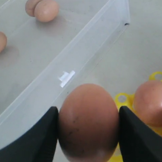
direct distance the spot at <150, 101>–the held egg at <87, 116>: 8.4 cm
farther of the spot at <97, 65> and the held egg at <87, 116>: The spot at <97, 65>
the spot at <36, 118> distance from the spot at <97, 19>: 17.3 cm
the spot at <134, 63> observed depth: 26.0 cm
the spot at <73, 27> depth from viewpoint: 35.3 cm
the spot at <110, 51> camera distance: 28.8 cm
lens-to-spot at <150, 101> distance: 15.4 cm
the spot at <97, 19> depth estimate: 25.2 cm
